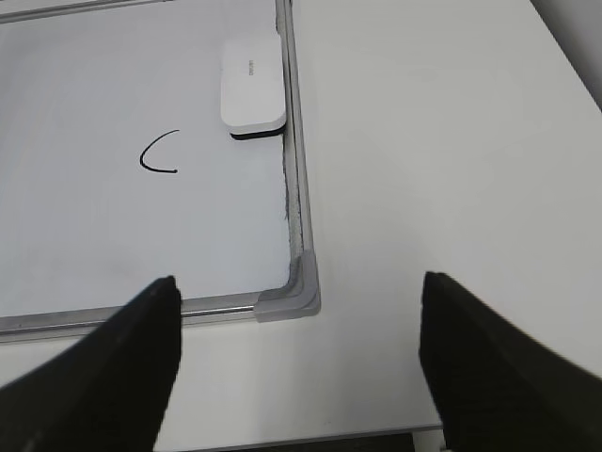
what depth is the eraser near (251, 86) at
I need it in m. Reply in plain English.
The eraser near (251, 86) sits about 0.439 m away.
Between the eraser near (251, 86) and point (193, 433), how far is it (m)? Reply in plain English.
Roughly 0.297 m in a straight line.
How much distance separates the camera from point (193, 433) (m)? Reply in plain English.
Somewhere near 0.290 m.
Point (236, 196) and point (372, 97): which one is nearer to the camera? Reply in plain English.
Point (236, 196) is nearer the lens.
